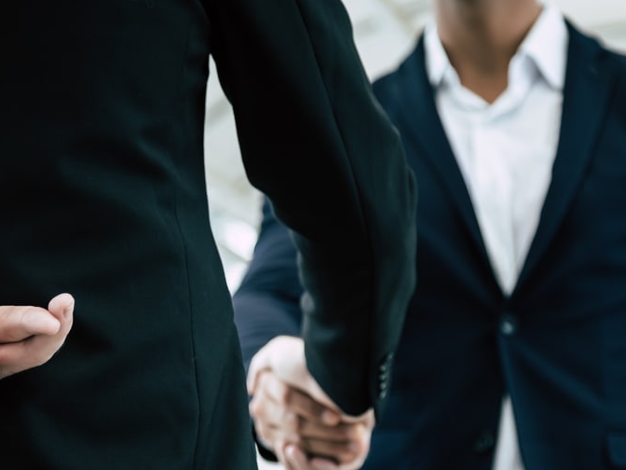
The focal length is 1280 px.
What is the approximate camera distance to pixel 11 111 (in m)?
1.04

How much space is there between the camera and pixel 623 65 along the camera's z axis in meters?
2.37

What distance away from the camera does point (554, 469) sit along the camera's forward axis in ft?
6.79

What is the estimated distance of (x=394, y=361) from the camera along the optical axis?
7.27ft

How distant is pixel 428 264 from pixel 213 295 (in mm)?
1111

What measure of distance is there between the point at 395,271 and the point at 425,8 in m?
10.0

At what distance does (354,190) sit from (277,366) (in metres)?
0.75

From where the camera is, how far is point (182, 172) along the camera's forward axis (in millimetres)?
1141

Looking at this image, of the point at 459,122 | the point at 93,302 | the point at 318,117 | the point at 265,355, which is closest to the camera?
the point at 93,302

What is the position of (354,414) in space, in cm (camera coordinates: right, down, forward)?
(5, 23, 166)

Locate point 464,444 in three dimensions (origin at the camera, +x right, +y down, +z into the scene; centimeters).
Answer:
(25, 35, 212)

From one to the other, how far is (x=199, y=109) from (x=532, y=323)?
110cm

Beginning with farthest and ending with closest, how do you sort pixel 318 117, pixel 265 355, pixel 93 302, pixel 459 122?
pixel 459 122, pixel 265 355, pixel 318 117, pixel 93 302

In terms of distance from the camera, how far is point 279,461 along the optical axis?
2.20 meters

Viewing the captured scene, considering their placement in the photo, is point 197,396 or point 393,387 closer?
point 197,396

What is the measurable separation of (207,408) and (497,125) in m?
1.41

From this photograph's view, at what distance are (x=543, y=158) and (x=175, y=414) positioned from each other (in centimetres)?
141

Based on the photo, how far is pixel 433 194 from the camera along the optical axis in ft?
7.41

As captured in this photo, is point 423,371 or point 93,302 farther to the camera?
point 423,371

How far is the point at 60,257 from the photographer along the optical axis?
3.37 feet

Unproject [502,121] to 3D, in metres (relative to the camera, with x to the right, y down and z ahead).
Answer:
(0.35, -0.21, 2.39)

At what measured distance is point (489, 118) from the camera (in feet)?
7.81
